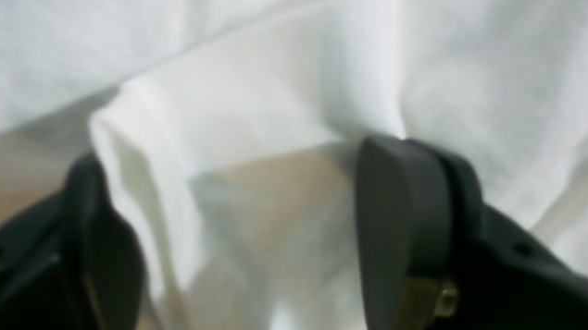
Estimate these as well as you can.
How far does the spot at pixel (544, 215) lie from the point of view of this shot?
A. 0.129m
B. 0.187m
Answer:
A
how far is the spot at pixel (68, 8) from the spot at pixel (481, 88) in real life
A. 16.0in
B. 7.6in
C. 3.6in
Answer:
C
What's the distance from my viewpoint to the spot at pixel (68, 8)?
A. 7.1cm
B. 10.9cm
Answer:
B
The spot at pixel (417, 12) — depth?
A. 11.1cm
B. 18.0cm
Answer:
A
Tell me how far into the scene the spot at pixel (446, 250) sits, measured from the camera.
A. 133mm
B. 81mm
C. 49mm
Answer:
B
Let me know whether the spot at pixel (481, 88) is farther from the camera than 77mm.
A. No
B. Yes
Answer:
B
